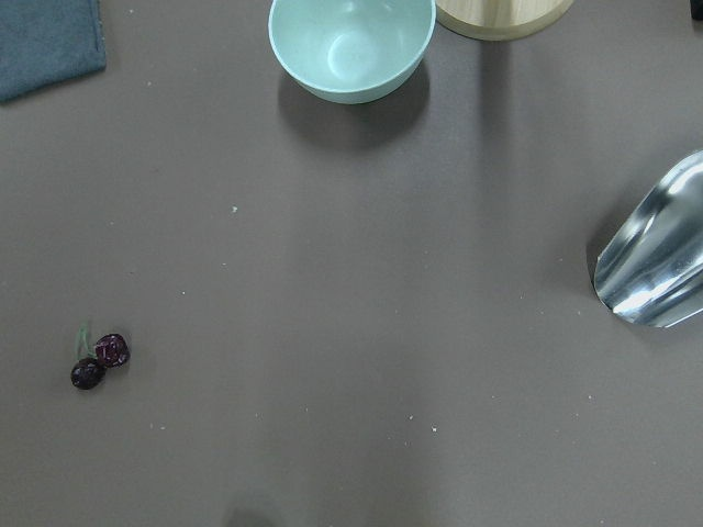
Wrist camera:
Q: For this image, determine the depth of the metal scoop at pixel (658, 265).
A) 81 cm B) 37 cm
A: B)
Q: I want to know how far pixel (430, 425) is from the camera.
A) 70 cm B) 22 cm C) 126 cm D) 39 cm
A: D)
Q: Is pixel (315, 290) less than 29 cm out from the lens?
A) No B) Yes
A: A)
Q: Find the distance between pixel (162, 86) and the camera.
A) 26 cm B) 7 cm C) 48 cm D) 14 cm
A: C)
Q: Say the depth of pixel (60, 360).
A) 71 cm B) 44 cm
A: B)
Q: Compute the depth of pixel (489, 53) in camera coordinates.
A) 29 cm B) 68 cm C) 45 cm D) 19 cm
A: C)
Q: Depth reading at pixel (467, 116)?
A) 161 cm B) 23 cm C) 44 cm D) 84 cm
A: C)
Q: depth from camera for pixel (397, 405)
A) 28 cm B) 40 cm
A: B)
